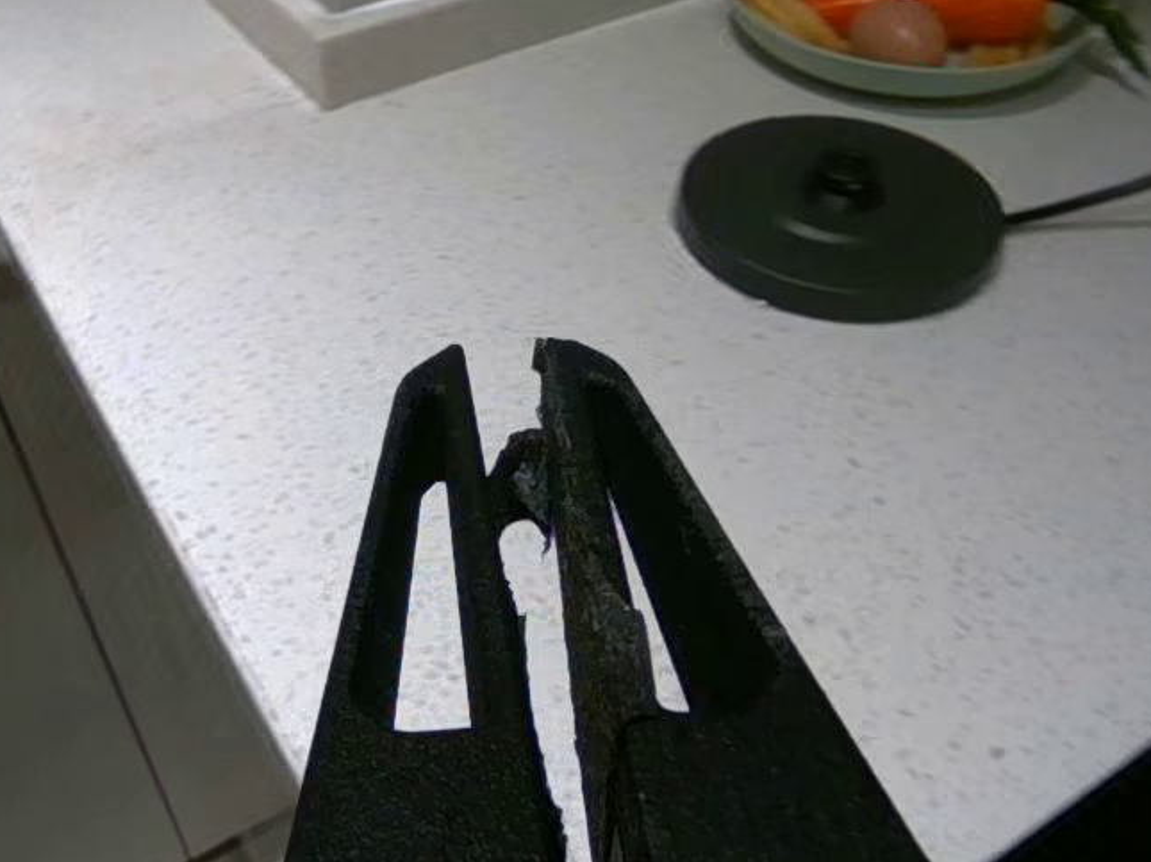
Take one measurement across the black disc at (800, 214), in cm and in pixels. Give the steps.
Real size ≈ 13.8 cm
Edges: (680, 201), (999, 237)
Size in the image = √((999 − 680)² + (237 − 201)²) = 321 px
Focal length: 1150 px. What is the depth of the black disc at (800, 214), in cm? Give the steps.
Distance = focal length × real size ÷ size in the image = 1150 × 13.8 ÷ 321 = 49.4 cm
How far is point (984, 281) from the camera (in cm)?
50.3
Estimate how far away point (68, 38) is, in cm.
68.4
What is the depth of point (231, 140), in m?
0.60
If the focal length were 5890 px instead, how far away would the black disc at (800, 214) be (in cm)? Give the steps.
Distance = focal length × real size ÷ size in the image = 5890 × 13.8 ÷ 321 = 253.2 cm
